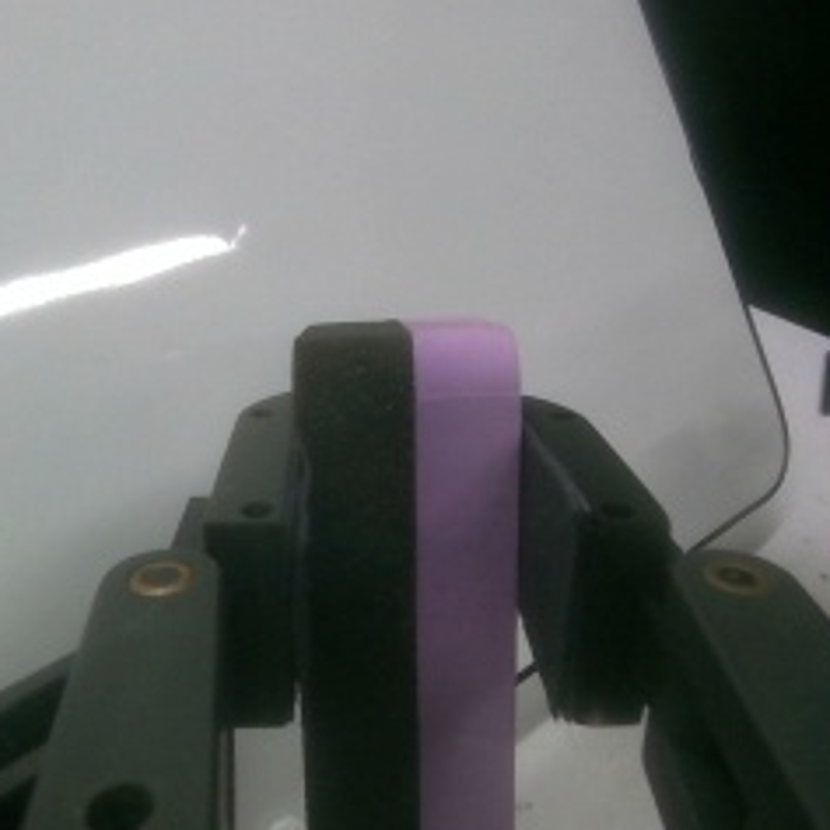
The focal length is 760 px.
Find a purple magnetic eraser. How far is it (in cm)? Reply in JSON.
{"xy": [471, 411], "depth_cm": 9.4}
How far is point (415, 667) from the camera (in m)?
0.093
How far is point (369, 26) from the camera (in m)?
0.245
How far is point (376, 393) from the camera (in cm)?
9.2
